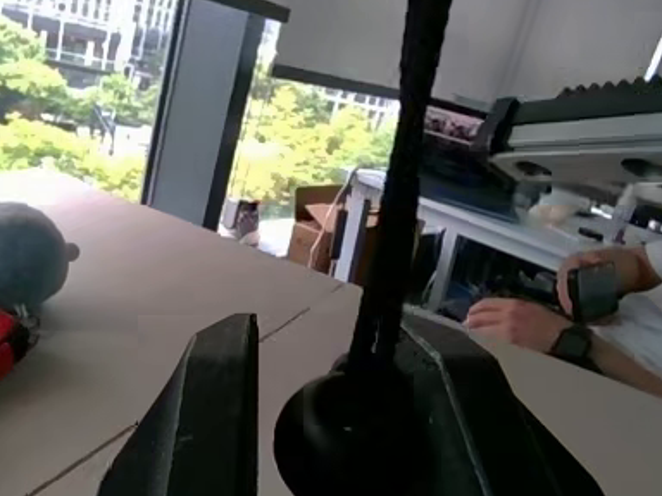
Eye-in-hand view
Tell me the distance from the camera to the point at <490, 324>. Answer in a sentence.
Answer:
Measured from the camera, the point at <490, 324> is 86.9 centimetres away.
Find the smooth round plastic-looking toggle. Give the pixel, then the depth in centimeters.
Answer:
<338, 445>, 7.9 centimetres
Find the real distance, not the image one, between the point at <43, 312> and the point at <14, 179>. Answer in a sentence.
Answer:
The point at <43, 312> and the point at <14, 179> are 28.9 centimetres apart.
